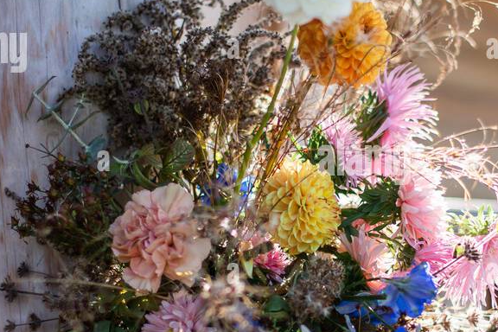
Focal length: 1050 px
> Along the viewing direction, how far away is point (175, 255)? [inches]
24.3 inches
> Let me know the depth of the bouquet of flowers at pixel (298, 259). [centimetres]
67.0 centimetres
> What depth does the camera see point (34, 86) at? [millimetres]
714 millimetres
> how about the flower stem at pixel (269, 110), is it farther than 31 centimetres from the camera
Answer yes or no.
Yes
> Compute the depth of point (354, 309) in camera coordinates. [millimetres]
657 millimetres
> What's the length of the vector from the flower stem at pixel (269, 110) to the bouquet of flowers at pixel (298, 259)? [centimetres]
9.8 centimetres
